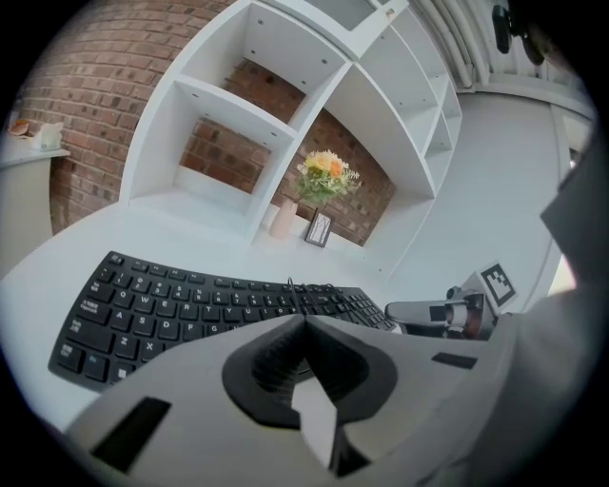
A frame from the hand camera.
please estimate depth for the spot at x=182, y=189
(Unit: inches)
13 inches.
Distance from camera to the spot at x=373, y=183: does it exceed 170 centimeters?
No.
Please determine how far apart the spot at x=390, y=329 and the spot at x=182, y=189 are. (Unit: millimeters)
626 millimeters.
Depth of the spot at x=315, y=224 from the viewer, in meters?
0.60 meters.
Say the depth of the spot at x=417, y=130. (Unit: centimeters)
40 centimeters.
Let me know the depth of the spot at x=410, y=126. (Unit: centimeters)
43 centimeters.
